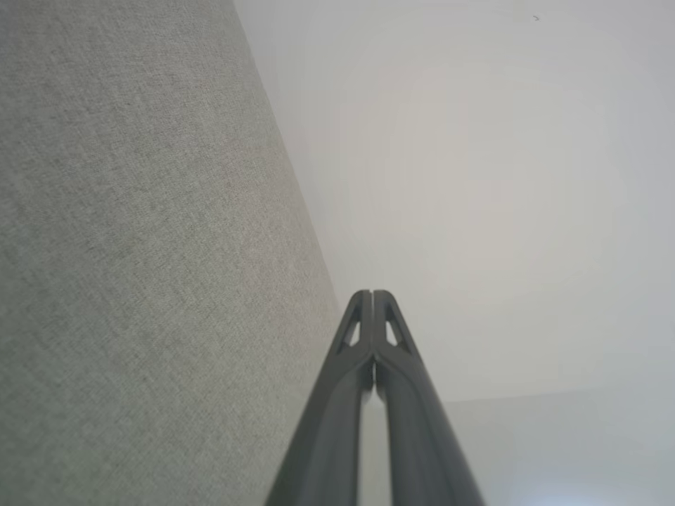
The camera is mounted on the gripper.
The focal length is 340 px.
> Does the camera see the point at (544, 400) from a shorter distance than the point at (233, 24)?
Nope.
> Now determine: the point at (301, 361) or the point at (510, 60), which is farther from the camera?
The point at (510, 60).
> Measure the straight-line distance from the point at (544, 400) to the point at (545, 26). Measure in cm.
73.7 cm.
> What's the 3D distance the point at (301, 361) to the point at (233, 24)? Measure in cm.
35.7 cm.
